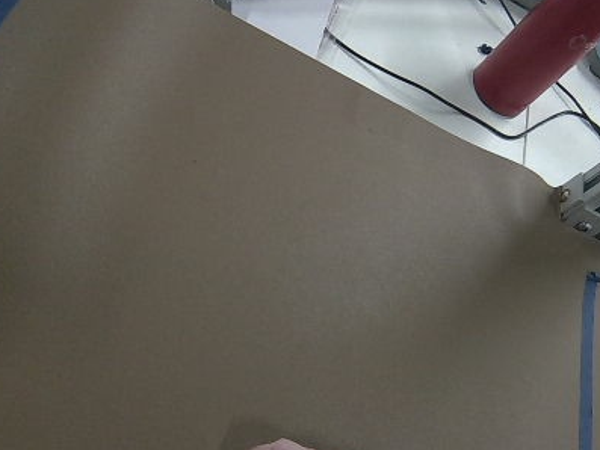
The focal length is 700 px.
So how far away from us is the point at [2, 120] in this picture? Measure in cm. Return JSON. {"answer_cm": 35.8}
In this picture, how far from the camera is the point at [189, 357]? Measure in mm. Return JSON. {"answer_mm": 339}
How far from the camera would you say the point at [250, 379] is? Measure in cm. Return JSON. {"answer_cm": 34.5}
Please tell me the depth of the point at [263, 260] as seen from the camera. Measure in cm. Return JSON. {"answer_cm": 37.9}
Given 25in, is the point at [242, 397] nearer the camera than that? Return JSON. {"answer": true}
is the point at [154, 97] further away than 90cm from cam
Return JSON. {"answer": false}
